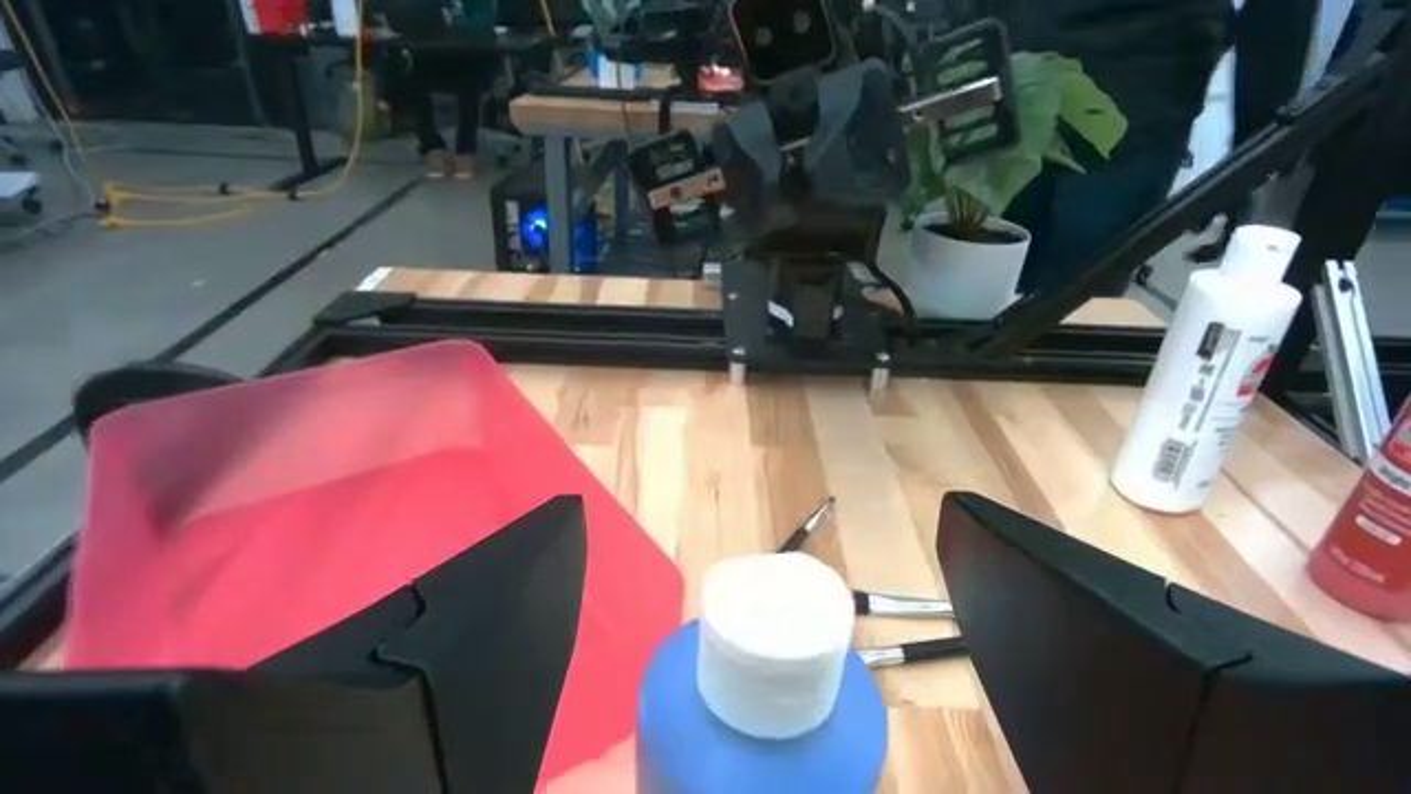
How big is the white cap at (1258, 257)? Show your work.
Actual span ≈ 2.7 cm
Opposite edges: (1253, 280), (1266, 226)
Apparent span = sqrt((1266 - 1253)^2 + (280 - 226)^2) = 56 px
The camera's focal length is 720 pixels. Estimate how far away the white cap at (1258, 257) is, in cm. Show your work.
Depth = focal length * actual span / apparent span = 720 * 2.7 / 56 = 34.7 cm
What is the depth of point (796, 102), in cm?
34.4
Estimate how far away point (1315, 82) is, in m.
0.473
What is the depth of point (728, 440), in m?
0.465
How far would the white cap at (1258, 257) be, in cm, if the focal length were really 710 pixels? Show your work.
Depth = focal length * actual span / apparent span = 710 * 2.7 / 56 = 34.2 cm
